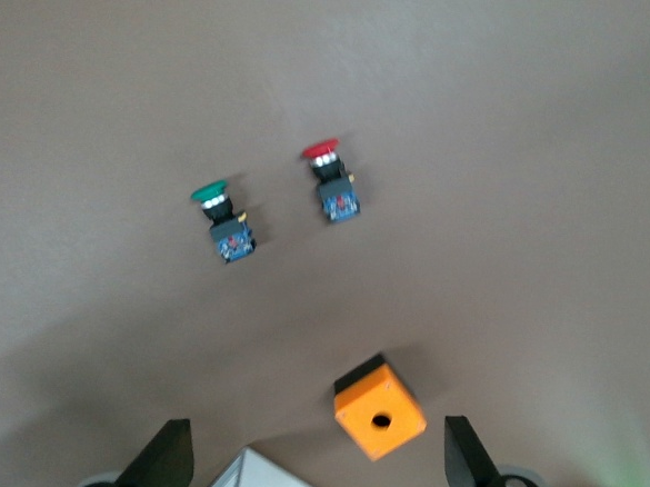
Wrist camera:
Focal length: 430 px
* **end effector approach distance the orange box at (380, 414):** 29.6 cm
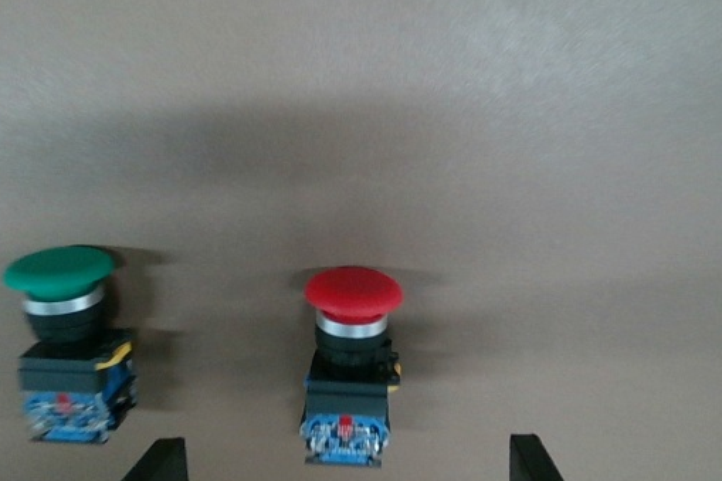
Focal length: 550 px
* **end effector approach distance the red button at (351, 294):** 5.3 cm
